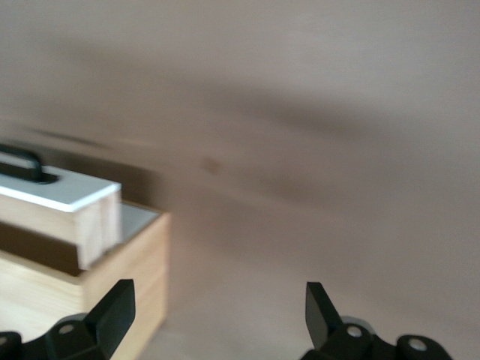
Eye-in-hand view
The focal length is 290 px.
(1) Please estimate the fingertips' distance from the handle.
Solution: 34.4 centimeters
